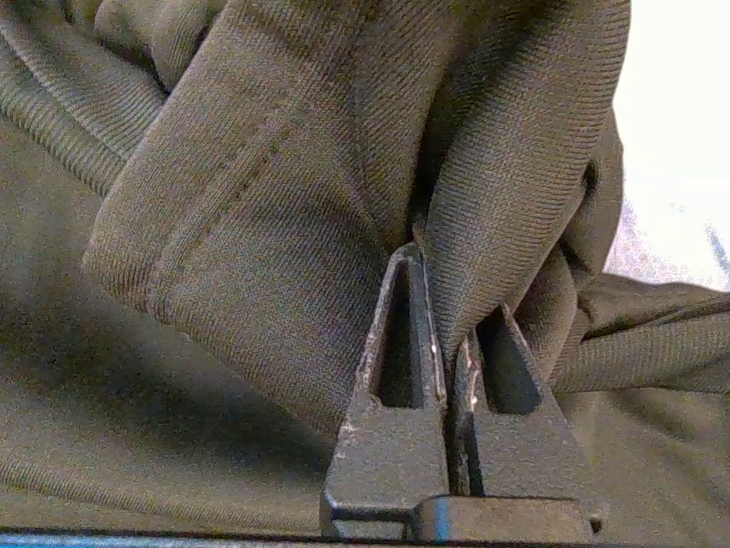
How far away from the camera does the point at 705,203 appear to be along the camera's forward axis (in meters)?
0.276

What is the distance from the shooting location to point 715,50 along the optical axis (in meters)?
0.297

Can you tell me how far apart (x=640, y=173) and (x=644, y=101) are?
4.7 centimetres

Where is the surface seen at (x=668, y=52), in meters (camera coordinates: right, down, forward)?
(0.190, -0.139, 0.294)

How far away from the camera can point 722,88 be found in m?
0.293

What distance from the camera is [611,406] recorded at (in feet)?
0.765

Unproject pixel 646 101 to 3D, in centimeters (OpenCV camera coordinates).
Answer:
(17.1, -10.4, 28.6)

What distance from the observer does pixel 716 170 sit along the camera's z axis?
281mm

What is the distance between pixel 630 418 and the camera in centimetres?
23.2

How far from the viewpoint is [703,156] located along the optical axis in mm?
282

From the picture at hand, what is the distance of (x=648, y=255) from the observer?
266 millimetres

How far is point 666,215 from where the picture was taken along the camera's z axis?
27.3 cm

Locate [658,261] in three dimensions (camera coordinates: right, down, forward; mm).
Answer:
(166, -7, 266)
